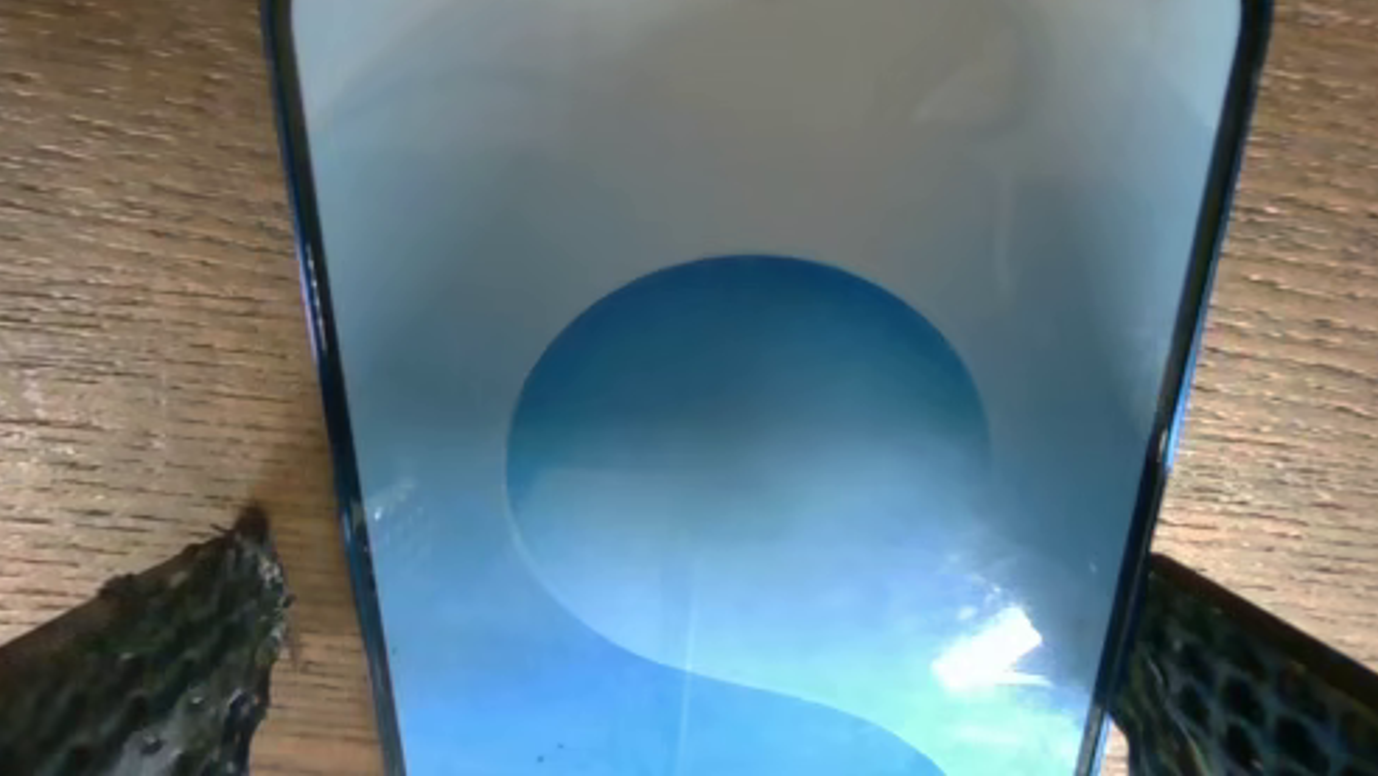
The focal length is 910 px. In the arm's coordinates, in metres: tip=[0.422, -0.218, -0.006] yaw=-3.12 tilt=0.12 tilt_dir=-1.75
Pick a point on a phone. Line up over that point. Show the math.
Phone: at (763, 158)
Where the gripper would land: (695, 595)
Error right in the picture ≈ 0.005 m
Error up in the picture ≈ 0.048 m
Picture right, in the arm's axes = (cos(yaw), sin(yaw)) = (cos(-3.12), sin(-3.12)) = (-1.000, -0.022)
Picture up, in the arm's axes = (-sin(yaw), cos(yaw)) = (0.022, -1.000)
Move = error right × picture right + error up × picture up = 0.005 × (-1.000, -0.022) + 0.048 × (0.022, -1.000) = (-0.004, -0.048) m
Goal = tip + move = (0.422, -0.218) + (-0.004, -0.048) = (0.418, -0.266) m
Distance to move = √((-0.004)² + (-0.048)²) = 0.048 m
Lined up before the move (within 0.02 m)? 0.048 ≥ 0.02, so no
